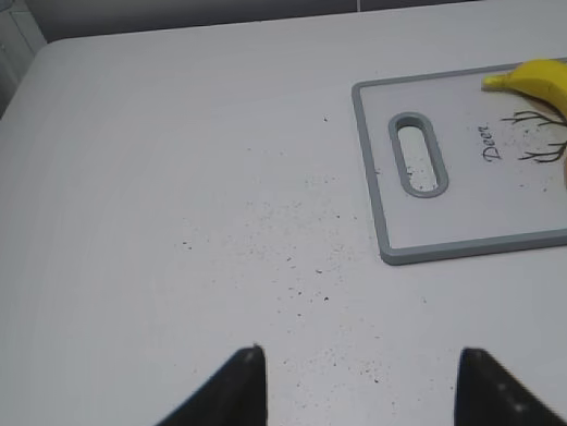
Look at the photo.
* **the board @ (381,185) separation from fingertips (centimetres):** 34.4
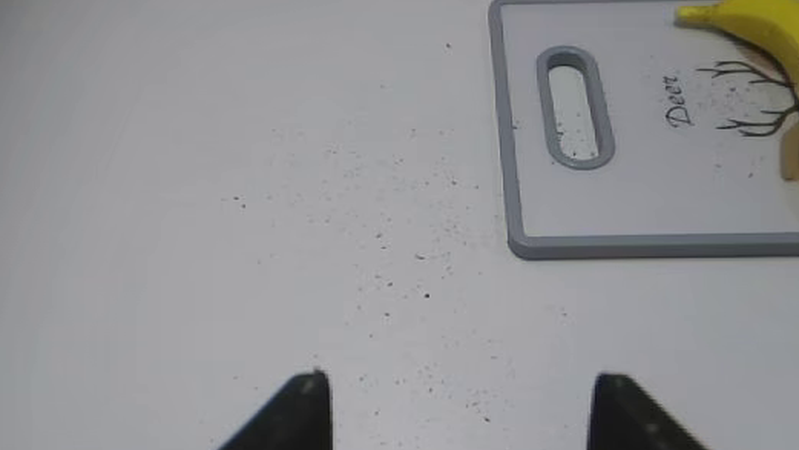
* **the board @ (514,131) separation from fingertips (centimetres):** 35.4
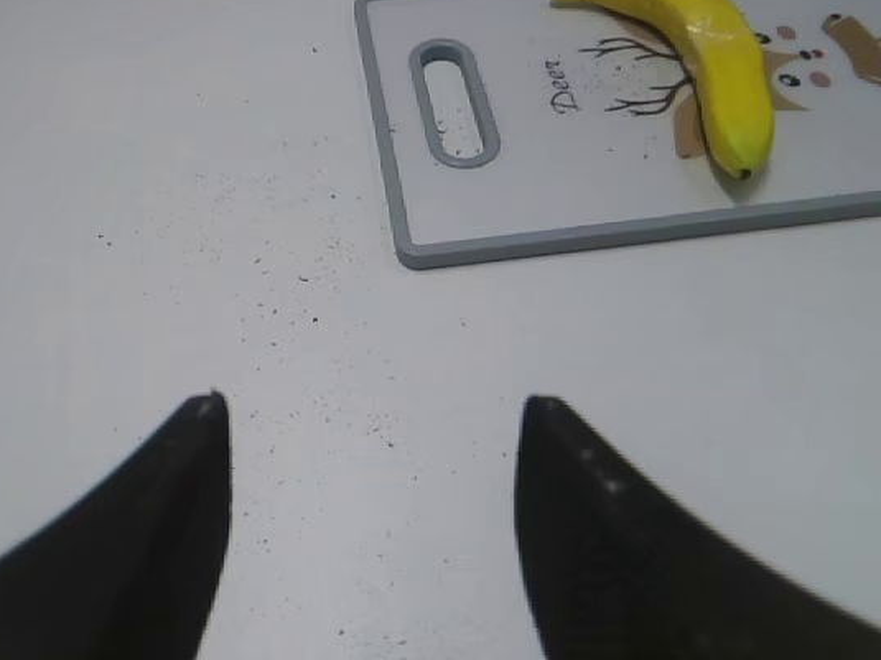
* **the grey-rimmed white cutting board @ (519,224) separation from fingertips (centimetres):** 30.7
